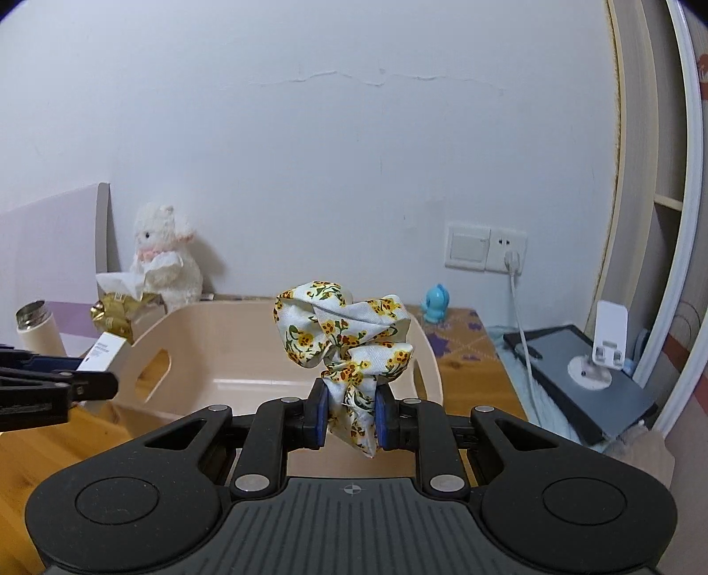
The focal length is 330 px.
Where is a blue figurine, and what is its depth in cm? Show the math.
Location: (436, 302)
Edge pixels: (429, 323), (440, 284)
Span in pixels = sqrt((440 - 429)**2 + (323 - 284)**2) = 41 px
Actual span ~ 7.6 cm
Distance from the camera = focal length * actual span / span in pixels = 330 * 7.6 / 41 = 61.2 cm
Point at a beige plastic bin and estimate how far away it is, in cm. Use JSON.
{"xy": [225, 348], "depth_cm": 42.2}
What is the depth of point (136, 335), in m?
0.508
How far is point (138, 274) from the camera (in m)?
0.524
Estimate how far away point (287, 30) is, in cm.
46.6
